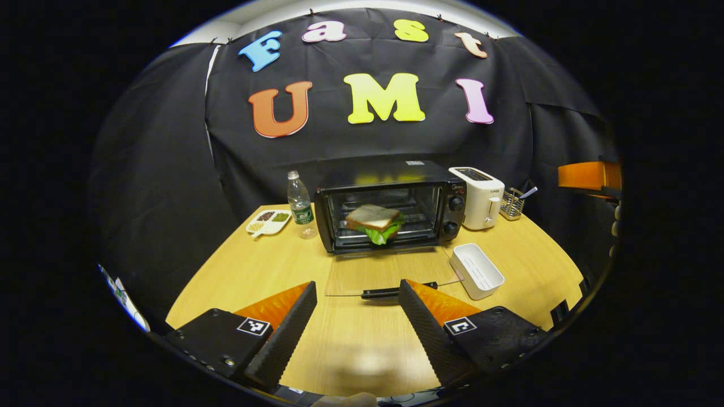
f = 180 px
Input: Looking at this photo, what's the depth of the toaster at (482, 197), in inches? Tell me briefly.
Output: Roughly 15.9 inches from the viewpoint.
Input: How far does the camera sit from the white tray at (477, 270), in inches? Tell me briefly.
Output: It's 12.5 inches away.
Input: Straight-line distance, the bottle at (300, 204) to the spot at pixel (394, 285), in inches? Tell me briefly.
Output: About 13.3 inches, straight-line.
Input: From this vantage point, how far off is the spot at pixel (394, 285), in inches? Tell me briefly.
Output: About 13.4 inches.
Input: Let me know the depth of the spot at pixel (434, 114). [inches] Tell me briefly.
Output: Somewhere near 27.2 inches.
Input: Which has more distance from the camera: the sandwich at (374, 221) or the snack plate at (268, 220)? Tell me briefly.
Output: The snack plate is further.
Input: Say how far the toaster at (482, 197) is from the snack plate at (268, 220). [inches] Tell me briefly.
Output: Close to 27.1 inches.
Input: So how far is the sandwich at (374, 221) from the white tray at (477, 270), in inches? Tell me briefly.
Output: Around 10.9 inches, point to point.
